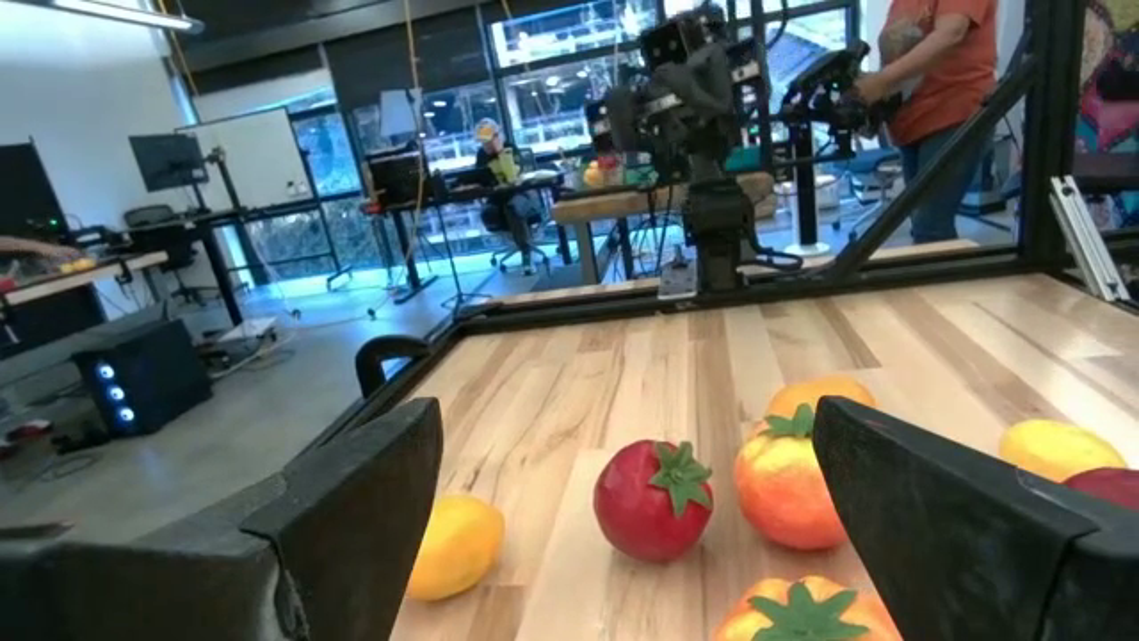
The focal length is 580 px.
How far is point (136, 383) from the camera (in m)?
2.927
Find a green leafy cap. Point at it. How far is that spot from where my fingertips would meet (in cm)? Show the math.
Where the fingertips would meet: at (628, 426), depth ≈ 11.0 cm
Green leafy cap: at (682, 474), depth ≈ 32.3 cm
Forward = object depth - fingertip depth = 32.3 - 11.0 = 21.3 cm
Right of the fingertips ≈ 5.0 cm
Down from the fingertips ≈ 6.4 cm
Straight-line distance = sqrt(forward^2 + right^2 + down^2) = sqrt(21.3^2 + 5.0^2 + 6.4^2) = 22.8 cm
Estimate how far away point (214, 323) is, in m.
4.184
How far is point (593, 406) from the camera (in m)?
0.542
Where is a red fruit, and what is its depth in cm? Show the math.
Position in the image: (650, 490)
Edge pixels: (654, 442), (654, 561)
Apparent span = 561 - 442 = 119 px
Physical span ≈ 6.5 cm
Depth = focal length * physical span / apparent span = 580 * 6.5 / 119 = 31.7 cm
